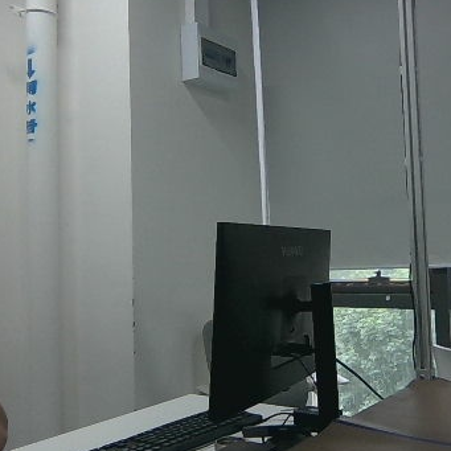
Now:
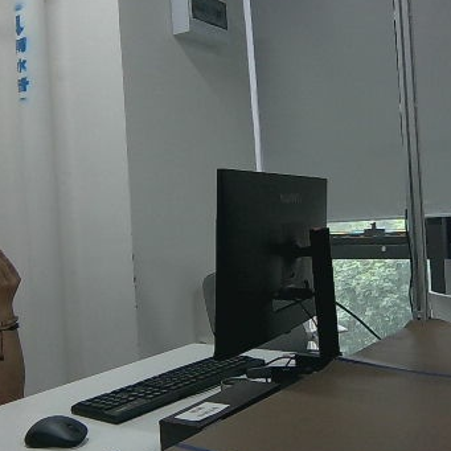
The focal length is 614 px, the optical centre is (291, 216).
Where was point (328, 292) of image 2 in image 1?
[329, 349]
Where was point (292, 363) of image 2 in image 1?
[291, 420]
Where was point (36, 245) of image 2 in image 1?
[36, 287]
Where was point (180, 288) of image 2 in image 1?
[180, 335]
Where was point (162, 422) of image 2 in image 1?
out of view
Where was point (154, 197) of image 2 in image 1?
[156, 241]
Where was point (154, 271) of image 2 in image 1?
[153, 317]
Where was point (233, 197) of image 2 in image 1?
[233, 250]
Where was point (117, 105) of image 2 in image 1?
[123, 148]
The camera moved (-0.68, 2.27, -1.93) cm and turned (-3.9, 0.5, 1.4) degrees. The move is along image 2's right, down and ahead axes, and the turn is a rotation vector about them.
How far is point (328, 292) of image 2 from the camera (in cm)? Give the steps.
Match in image 1: (329, 349)
Lens distortion: small
Corrected for the turn = (329, 349) rotated by (3.9, -0.5, -1.4) degrees = (326, 305)
Parallax in y = 305 - 292 = 13 px
Pixels from centre = 305 - 216 = 89 px
Depth = (focal length · move down - pixels from centre · move ahead) / parallax = (614 · 2.27 - 89 · (-1.93)) / 13 = (1393.78 - (-171.77)) / 13 = 1565.55 / 13 = 120.4 cm
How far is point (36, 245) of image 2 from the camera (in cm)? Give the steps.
Match in image 1: (36, 287)
Lens distortion: small
Corrected for the turn = (36, 287) rotated by (3.9, -0.5, -1.4) degrees = (33, 251)
Parallax in y = 251 - 245 = 6 px, too small to triangulate
Depth ≈ 239.3 cm
